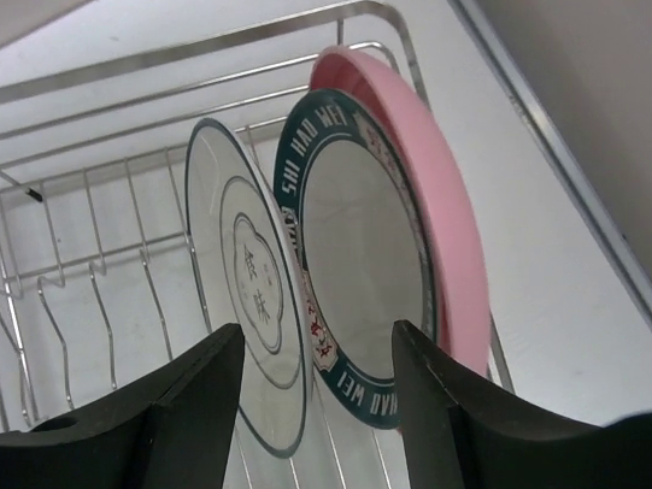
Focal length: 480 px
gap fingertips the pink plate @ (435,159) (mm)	69
